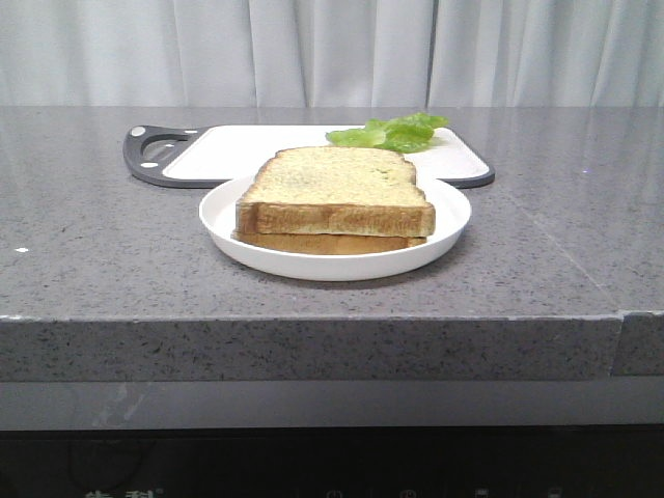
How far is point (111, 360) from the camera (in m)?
0.27
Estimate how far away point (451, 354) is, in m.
0.27
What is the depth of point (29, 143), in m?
0.87
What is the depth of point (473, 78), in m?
0.84
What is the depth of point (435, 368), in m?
0.27
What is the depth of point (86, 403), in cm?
30.2
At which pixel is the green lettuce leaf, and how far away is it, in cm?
(404, 134), 54.5 cm
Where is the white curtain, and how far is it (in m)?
(54, 53), 0.819 m
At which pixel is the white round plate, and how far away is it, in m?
(221, 205), 0.378 m
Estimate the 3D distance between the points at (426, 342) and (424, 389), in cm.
5.2
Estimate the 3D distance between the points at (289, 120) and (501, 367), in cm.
66.1
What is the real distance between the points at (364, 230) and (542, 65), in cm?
67.4
